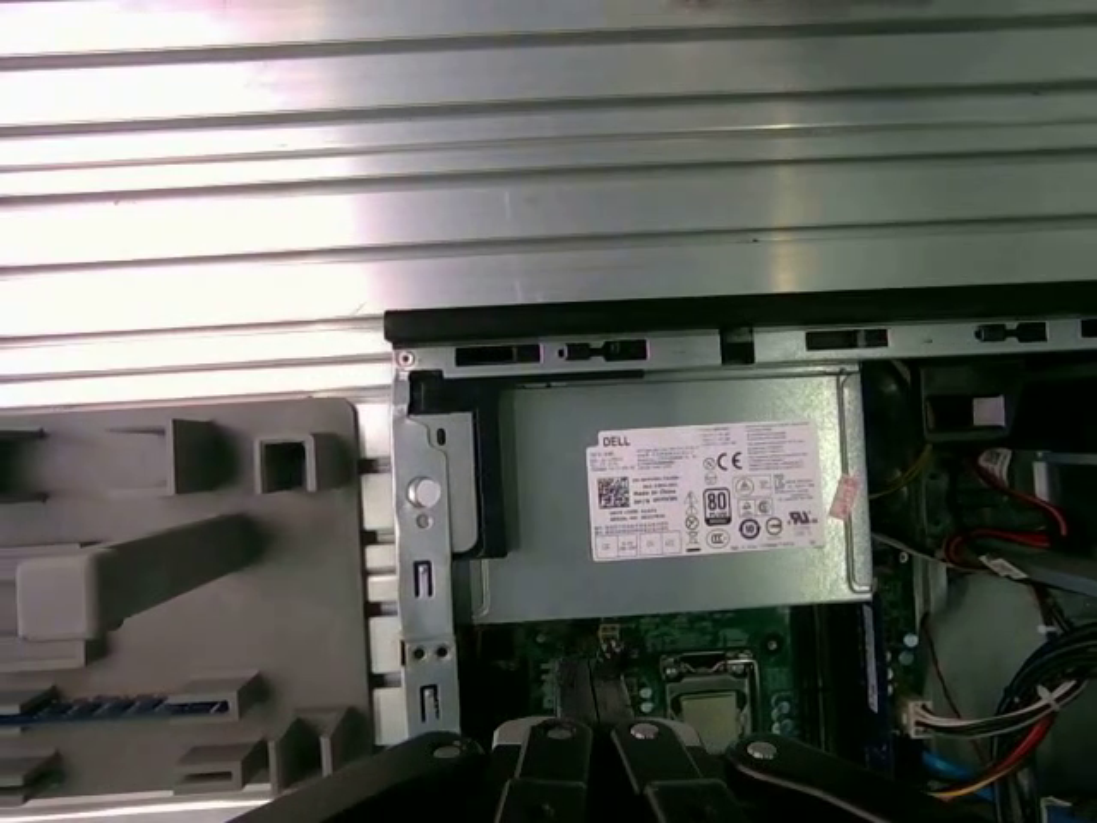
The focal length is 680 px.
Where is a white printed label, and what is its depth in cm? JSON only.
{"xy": [732, 487], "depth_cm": 22.4}
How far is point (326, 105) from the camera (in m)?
0.380
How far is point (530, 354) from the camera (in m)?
0.215
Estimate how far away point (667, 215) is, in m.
0.385
